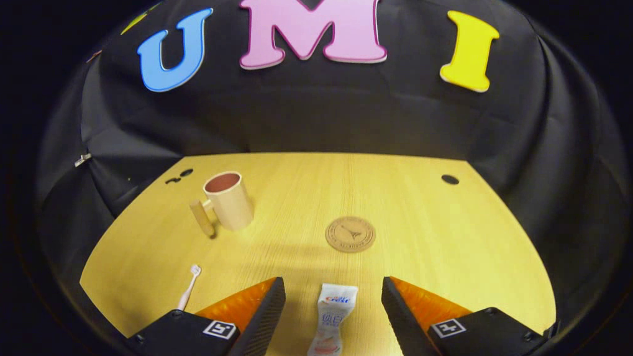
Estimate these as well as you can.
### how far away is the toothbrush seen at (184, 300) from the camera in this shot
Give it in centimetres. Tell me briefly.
Somewhere near 20.5 cm.

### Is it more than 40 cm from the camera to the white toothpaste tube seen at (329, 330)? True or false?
False

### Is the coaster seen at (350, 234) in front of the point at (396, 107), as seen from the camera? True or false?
True

